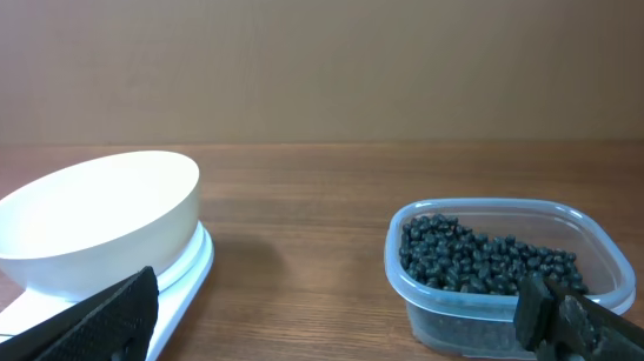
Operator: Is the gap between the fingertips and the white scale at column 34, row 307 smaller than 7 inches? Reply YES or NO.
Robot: NO
